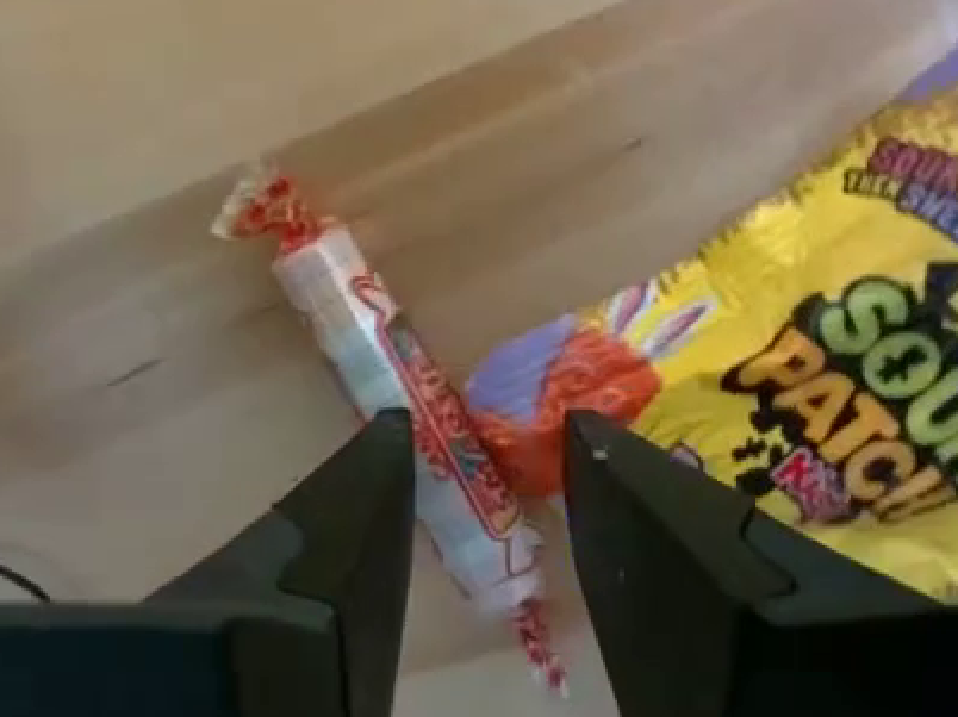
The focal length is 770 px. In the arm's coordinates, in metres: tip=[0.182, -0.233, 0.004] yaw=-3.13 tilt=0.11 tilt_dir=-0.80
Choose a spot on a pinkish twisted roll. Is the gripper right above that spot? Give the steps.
Pinkish twisted roll: pixel (408, 401)
Where the gripper would land: (490, 441)
Error right in the image: about -0.012 m
Error up in the image: about 0.006 m
Image right, in the arm's axes = (cos(yaw), sin(yaw)) = (cos(-3.13), sin(-3.13)) = (-1.000, -0.012)
Image up, in the arm's axes = (-sin(yaw), cos(yaw)) = (0.012, -1.000)
Move = error right * image right + error up * image up = -0.012 * (-1.000, -0.012) + 0.006 * (0.012, -1.000) = (0.012, -0.006) m
New position = tip + move = (0.182, -0.233) + (0.012, -0.006) = (0.194, -0.239) m
Distance to move = sqrt(0.012^2 + (-0.006)^2) = 0.013 m
Lined up (within 0.02 m)? 0.013 < 0.02, so yes
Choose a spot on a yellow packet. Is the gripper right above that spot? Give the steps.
Yellow packet: pixel (854, 389)
Where the gripper would land: (490, 441)
Error right in the image: about 0.050 m
Error up in the image: about 0.008 m
Image right, in the arm's axes = (cos(yaw), sin(yaw)) = (cos(-3.13), sin(-3.13)) = (-1.000, -0.012)
Image up, in the arm's axes = (-sin(yaw), cos(yaw)) = (0.012, -1.000)
Move = error right * image right + error up * image up = 0.050 * (-1.000, -0.012) + 0.008 * (0.012, -1.000) = (-0.050, -0.009) m
New position = tip + move = (0.182, -0.233) + (-0.050, -0.009) = (0.132, -0.242) m
Distance to move = sqrt((-0.050)^2 + (-0.009)^2) = 0.051 m
Lined up (within 0.02 m)? 0.051 >= 0.02, so no
